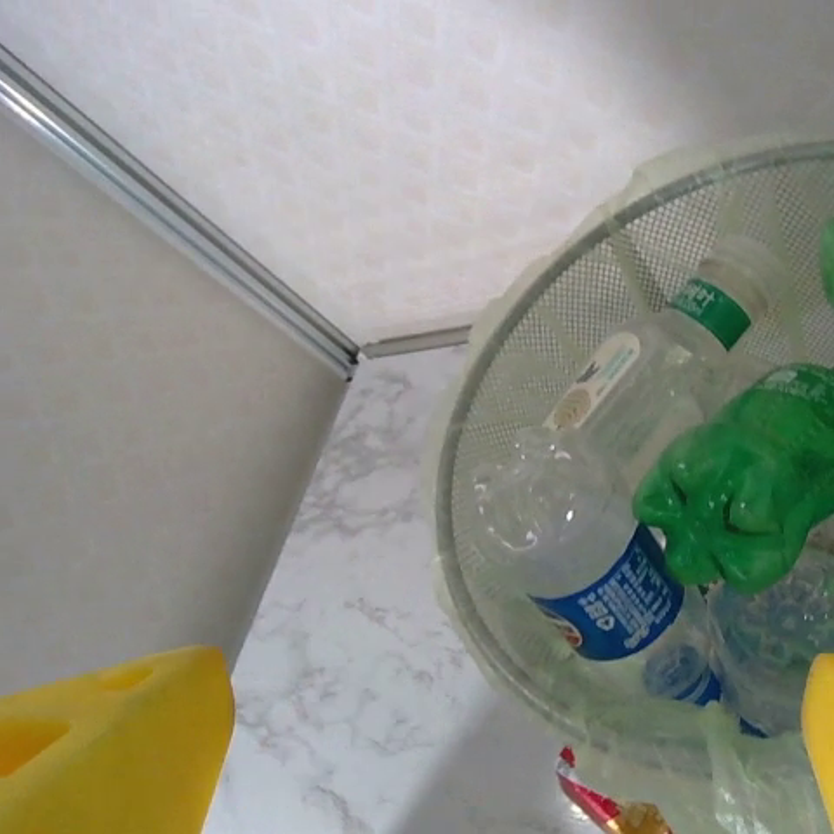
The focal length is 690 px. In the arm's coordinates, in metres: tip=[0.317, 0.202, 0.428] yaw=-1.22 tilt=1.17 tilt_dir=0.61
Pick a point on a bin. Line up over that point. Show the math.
Bin: pixel (480, 374)
Going straight down, the gripper lands at: (764, 812)
Error right in the picture ≈ -0.100 m
Error up in the picture ≈ 0.203 m
Picture right, in the arm's axes = (cos(yaw), sin(yaw)) = (cos(-1.22), sin(-1.22)) = (0.344, -0.939)
Picture up, in the arm's axes = (-sin(yaw), cos(yaw)) = (0.939, 0.344)
Move = error right × picture right + error up × picture up = -0.100 × (0.344, -0.939) + 0.203 × (0.939, 0.344) = (0.156, 0.164) m
Goal = tip + move = (0.317, 0.202) + (0.156, 0.164) = (0.473, 0.366) m
Distance to move = √(0.156² + 0.164²) = 0.226 m
Lined up already (within 0.02 m)? 0.226 ≥ 0.02, so no
